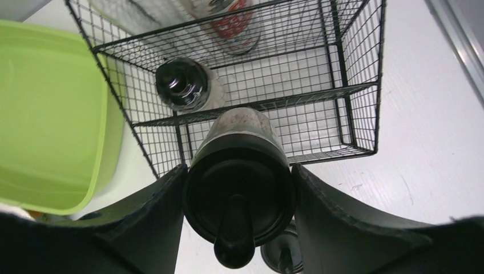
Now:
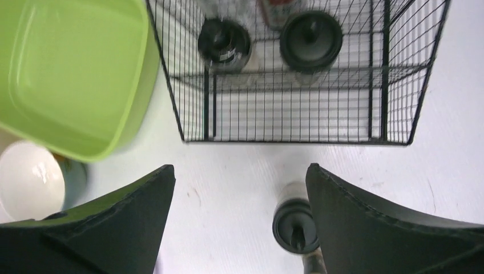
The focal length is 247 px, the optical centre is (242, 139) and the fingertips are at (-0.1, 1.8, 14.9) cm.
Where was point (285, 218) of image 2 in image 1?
[272, 239]
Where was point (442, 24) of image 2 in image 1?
[381, 44]
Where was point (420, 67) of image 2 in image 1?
[371, 83]
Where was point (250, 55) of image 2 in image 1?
[211, 89]
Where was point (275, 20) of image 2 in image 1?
[230, 49]
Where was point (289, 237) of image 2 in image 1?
[278, 261]
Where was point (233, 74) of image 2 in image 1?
[197, 109]
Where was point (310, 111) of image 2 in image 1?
[280, 127]
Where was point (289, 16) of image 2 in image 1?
[243, 44]
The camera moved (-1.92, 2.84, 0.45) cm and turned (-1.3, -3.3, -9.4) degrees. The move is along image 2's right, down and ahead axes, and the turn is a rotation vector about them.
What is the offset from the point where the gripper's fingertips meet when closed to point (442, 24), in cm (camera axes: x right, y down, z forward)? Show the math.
Same point in image 1: (381, 44)
Lens distortion: small
Without the rotation = (381, 44) rotated by (1.3, 3.3, 9.4) degrees = (417, 60)
Shift in y = 60 - 24 = 36 px
Pixels from centre = 60 - 139 = -79 px
Depth = (focal length * move down - pixels from centre * move ahead) / shift = (247 * 2.84 - (-79) * 0.45) / 36 = (701.48 - (-35.55)) / 36 = 737.03 / 36 = 20.5 cm
Right of the camera ≈ 16.8 cm
Down from the camera ≈ -9.7 cm
From the fingertips = (right, down, depth) - fingertips = (16.8, -9.7, 20.5) - (-0.1, 1.8, 14.9) = (16.9, -11.5, 5.6) cm
Between the fingers? no
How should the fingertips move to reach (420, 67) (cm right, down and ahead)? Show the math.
Same point in image 1: (371, 83)
Lens distortion: small
Without the rotation = (371, 83) rotated by (1.3, 3.3, 9.4) degrees = (399, 99)
Shift in y = 99 - 67 = 32 px
Pixels from centre = 99 - 139 = -40 px
Depth = (focal length * move down - pixels from centre * move ahead) / shift = (247 * 2.84 - (-40) * 0.45) / 32 = (701.48 - (-18)) / 32 = 719.48 / 32 = 22.5 cm
Right of the camera ≈ 16.4 cm
Down from the camera ≈ -6.6 cm
From the fingertips = (right, down, depth) - fingertips = (16.4, -6.6, 22.5) - (-0.1, 1.8, 14.9) = (16.5, -8.4, 7.6) cm
Between the fingers? no
